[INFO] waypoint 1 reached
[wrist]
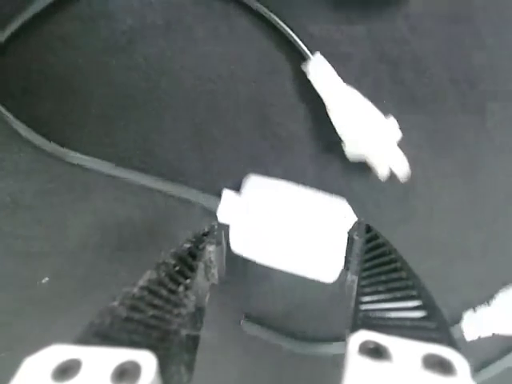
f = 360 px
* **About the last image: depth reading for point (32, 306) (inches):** 7
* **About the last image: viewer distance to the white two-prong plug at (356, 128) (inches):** 6
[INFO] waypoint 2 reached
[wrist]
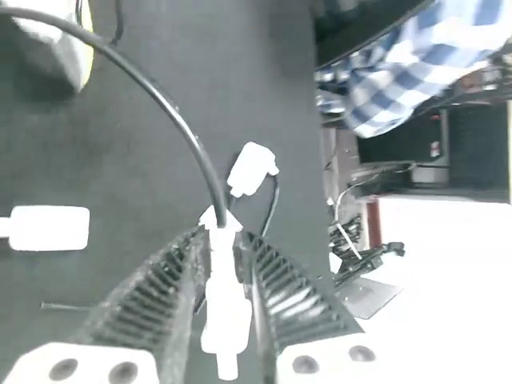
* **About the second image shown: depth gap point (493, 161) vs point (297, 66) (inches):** 32
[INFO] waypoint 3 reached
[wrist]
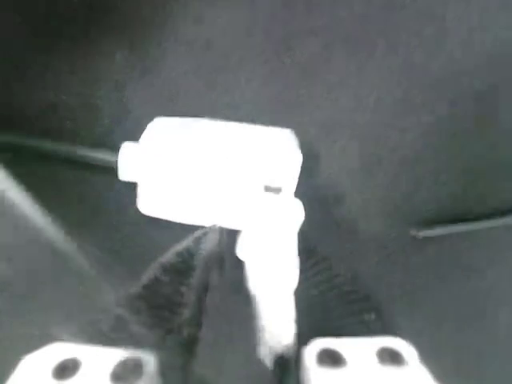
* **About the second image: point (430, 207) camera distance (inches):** 56
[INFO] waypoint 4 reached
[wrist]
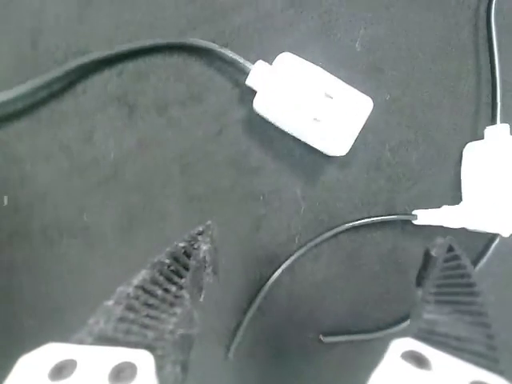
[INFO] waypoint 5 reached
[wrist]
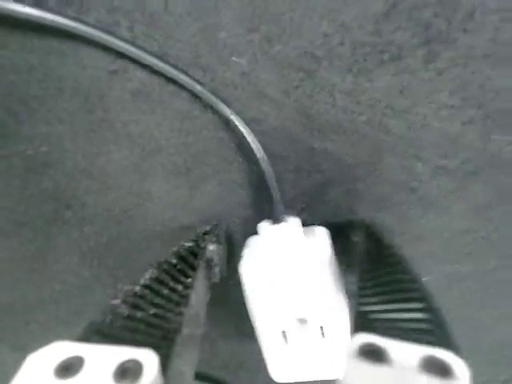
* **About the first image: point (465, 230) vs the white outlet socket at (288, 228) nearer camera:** white outlet socket at (288, 228)
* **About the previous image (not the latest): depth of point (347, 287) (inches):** 8
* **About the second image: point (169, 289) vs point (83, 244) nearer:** point (169, 289)
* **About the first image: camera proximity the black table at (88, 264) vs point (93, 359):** point (93, 359)
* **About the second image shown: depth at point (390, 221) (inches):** 62
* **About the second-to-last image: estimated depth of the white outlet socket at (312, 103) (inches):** 7
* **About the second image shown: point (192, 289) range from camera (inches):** 4
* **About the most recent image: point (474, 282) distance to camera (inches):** 5
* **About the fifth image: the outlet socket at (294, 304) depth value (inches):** 4
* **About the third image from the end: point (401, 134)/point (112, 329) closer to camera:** point (112, 329)
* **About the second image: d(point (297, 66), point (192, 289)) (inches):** 16
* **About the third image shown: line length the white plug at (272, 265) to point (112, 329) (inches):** 2
